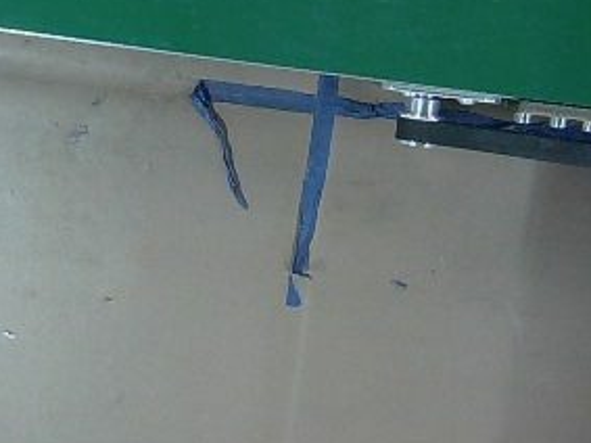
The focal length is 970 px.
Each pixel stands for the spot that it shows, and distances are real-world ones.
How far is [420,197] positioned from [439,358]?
3.26 inches

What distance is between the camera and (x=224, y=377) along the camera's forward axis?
0.495 metres

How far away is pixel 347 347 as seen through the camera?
0.496 meters

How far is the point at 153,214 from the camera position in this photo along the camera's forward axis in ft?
1.567

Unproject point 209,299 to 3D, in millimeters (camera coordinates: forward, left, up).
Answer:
(487, 43, -39)

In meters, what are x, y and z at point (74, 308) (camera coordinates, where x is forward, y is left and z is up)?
(0.485, 0.111, -0.044)

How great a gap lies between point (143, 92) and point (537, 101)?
0.185 metres

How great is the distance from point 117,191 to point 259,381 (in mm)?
120

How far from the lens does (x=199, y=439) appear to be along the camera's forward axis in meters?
0.501

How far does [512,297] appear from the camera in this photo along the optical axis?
0.495 m

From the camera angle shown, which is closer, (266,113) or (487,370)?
(266,113)

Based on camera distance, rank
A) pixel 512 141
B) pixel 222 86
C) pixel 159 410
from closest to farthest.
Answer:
pixel 512 141, pixel 222 86, pixel 159 410

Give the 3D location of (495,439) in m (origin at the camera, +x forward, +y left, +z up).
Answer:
(0.509, -0.102, -0.111)

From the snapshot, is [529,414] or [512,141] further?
[529,414]

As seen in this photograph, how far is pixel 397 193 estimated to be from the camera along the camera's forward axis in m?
0.482

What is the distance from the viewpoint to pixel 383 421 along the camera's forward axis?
0.504m

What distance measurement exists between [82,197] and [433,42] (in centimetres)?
19.0

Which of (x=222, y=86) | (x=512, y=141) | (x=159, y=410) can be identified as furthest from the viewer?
(x=159, y=410)

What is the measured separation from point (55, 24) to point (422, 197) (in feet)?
0.654

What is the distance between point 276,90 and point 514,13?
0.124 meters

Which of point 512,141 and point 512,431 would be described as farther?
point 512,431

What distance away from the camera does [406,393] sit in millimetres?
502

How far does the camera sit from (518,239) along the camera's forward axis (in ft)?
1.606
